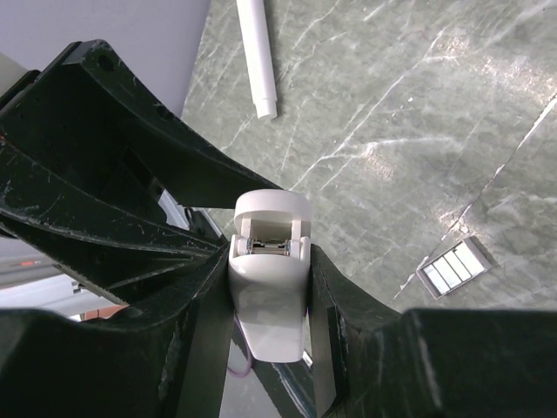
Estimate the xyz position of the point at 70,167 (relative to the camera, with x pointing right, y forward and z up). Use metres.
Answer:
(-0.096, 0.152, 0.018)

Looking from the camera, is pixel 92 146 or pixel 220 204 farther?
pixel 220 204

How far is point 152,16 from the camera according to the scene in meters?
0.552

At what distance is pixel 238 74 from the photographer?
510 mm

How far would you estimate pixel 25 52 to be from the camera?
1.608 ft

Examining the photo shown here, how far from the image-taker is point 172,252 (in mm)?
146

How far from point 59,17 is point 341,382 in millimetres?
633

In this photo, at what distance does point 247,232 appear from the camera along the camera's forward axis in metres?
0.124

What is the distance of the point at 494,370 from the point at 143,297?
0.175 meters

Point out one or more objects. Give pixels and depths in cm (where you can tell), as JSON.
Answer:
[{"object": "table", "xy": [391, 104], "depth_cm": 33.4}, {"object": "stapler", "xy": [270, 313]}, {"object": "staples", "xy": [452, 266], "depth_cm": 29.7}]

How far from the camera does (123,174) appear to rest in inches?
7.07

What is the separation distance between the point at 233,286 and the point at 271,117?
1.262 feet

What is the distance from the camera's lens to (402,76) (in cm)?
32.4

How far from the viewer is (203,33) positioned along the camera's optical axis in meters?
0.572

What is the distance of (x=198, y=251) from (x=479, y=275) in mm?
248

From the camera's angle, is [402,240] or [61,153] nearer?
[61,153]

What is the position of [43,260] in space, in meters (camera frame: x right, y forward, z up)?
(-0.498, 0.698, -0.111)

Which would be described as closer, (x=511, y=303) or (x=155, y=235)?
(x=155, y=235)
